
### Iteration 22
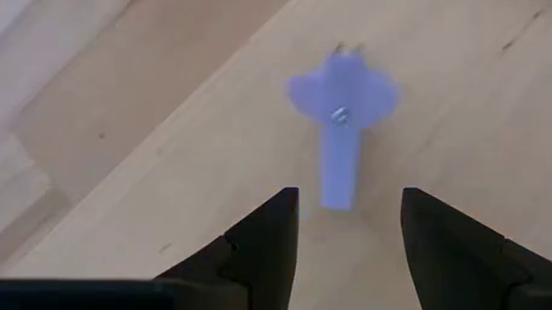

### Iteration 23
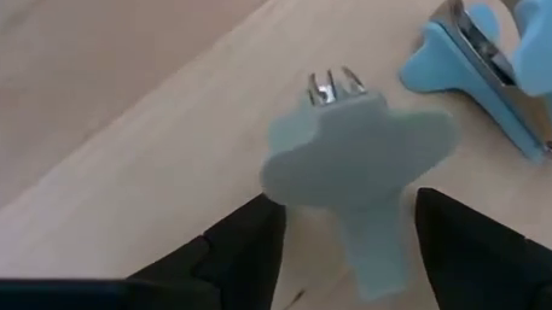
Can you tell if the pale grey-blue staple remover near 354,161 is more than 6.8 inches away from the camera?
No.
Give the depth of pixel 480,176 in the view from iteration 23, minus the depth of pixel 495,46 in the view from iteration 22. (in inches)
-1.3 inches.
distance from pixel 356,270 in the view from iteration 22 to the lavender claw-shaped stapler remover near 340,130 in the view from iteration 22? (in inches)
2.1 inches.
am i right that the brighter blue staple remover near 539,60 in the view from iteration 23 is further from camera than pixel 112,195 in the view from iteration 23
No.
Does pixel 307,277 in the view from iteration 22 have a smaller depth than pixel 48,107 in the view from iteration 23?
No.
